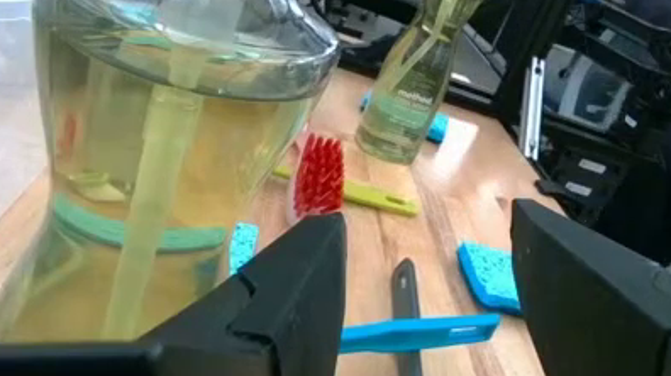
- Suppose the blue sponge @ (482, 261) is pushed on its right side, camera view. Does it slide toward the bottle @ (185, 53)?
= yes
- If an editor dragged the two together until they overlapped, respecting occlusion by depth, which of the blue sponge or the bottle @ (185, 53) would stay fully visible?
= the bottle
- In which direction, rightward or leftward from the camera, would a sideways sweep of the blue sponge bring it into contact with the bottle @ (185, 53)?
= leftward
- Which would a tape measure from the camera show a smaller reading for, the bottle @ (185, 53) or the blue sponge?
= the bottle
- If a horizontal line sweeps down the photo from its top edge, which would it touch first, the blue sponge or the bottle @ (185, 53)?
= the bottle
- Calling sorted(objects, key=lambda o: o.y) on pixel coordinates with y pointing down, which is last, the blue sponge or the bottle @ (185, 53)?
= the blue sponge
